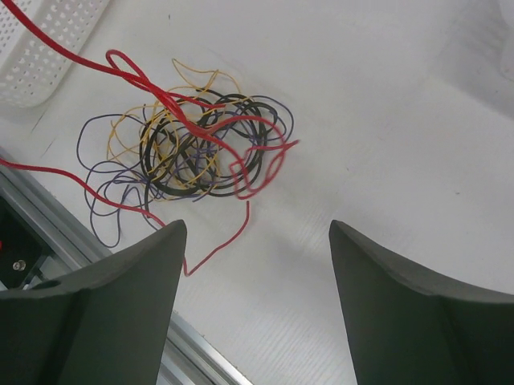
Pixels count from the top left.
Prompt: Ignoring left-right and up-down, how far ahead of the fingers along the gripper's axis is the white basket at pixel x=33, y=70?
(1) 5.8 centimetres (2) 27.2 centimetres (3) 12.6 centimetres (4) 2.7 centimetres
Response: 2

Prompt: The gripper must shift which way to line up with the white basket at pixel x=33, y=70, left or right?
(1) right (2) left
Response: 2

